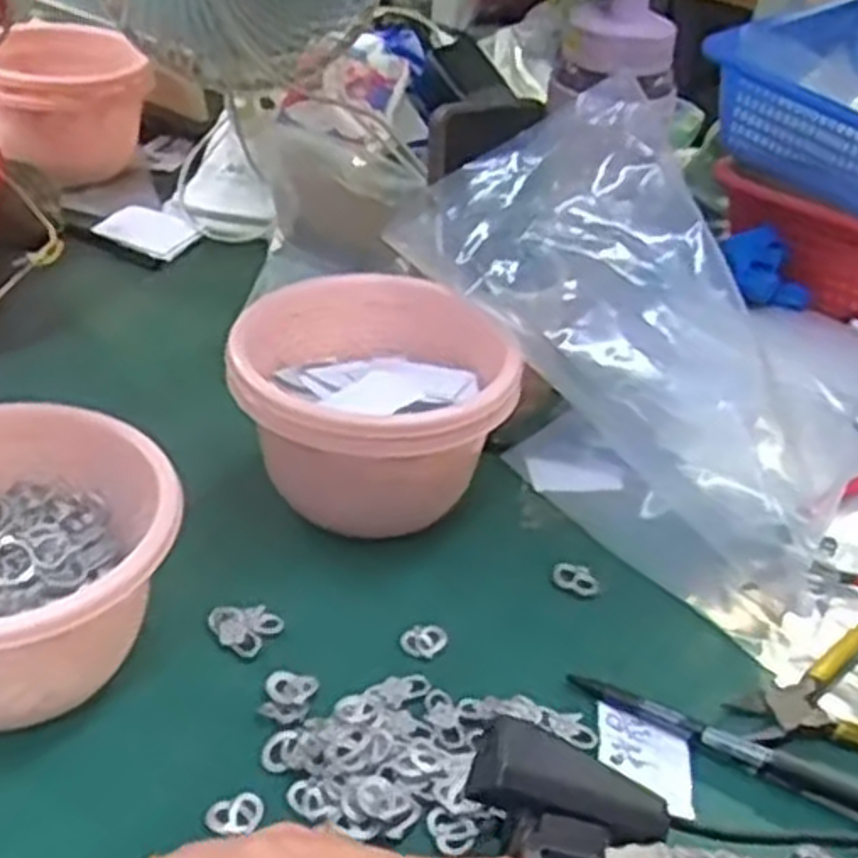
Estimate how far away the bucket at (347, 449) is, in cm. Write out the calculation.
Opposite edges: (224, 371), (524, 371)
Real span ≈ 16.5 cm
Apparent span = 524 − 224 = 300 px
Focal length ≈ 1090 px
Depth = focal length × real span ÷ apparent span = 1090 × 16.5 ÷ 300 = 60.0 cm
